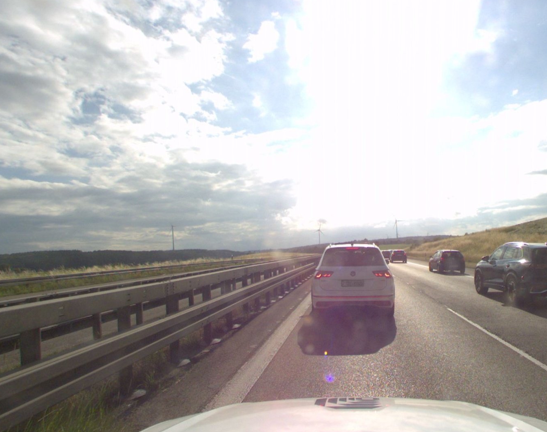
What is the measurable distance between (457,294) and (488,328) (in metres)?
5.54

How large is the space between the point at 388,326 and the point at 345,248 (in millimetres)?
1867

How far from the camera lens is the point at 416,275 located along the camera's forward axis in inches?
806

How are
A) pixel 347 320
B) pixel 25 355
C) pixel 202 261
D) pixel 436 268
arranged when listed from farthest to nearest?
pixel 202 261, pixel 436 268, pixel 347 320, pixel 25 355

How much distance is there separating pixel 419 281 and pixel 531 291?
8359 millimetres

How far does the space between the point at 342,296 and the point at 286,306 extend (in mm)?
3181

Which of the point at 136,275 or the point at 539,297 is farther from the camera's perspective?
the point at 136,275

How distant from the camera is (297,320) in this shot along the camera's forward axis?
8332mm

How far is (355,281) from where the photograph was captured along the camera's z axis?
25.5ft

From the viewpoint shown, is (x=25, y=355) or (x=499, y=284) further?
(x=499, y=284)

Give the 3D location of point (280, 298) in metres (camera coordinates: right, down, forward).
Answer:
(0.32, 2.78, 13.47)

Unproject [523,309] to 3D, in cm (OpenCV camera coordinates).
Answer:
(595, 219, 841)

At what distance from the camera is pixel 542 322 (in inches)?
275

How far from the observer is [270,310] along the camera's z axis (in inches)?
406

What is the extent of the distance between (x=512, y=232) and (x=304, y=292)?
71787mm

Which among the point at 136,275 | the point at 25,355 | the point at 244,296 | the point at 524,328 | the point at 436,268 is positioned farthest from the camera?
the point at 136,275

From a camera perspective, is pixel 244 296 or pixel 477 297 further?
pixel 477 297

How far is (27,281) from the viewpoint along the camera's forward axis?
22465mm

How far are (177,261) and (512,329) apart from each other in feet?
122

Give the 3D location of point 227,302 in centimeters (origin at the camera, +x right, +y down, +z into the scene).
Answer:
(-77, 157, 734)

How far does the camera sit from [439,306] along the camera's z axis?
931 cm

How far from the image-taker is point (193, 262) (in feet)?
147

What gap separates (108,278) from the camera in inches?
1122
